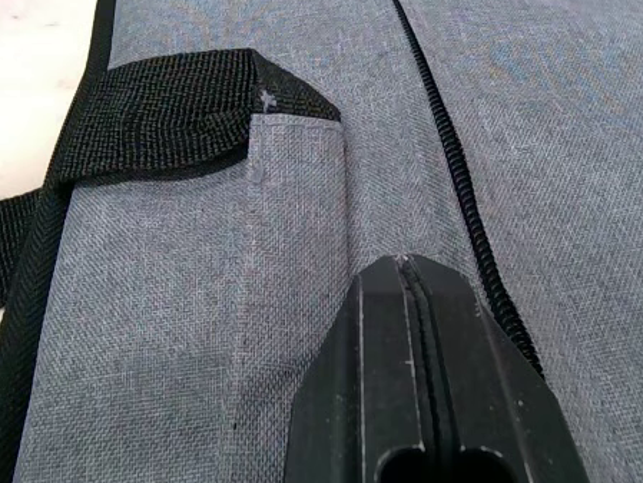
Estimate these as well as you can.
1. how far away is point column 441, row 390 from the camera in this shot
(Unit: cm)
6.3 centimetres
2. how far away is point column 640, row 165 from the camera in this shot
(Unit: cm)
10.9 centimetres
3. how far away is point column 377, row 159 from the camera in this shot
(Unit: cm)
11.5 centimetres
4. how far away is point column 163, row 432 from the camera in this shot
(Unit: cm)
8.6 centimetres
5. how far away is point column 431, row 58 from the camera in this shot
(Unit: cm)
12.9 centimetres
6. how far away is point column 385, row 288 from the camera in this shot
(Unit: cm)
7.8 centimetres
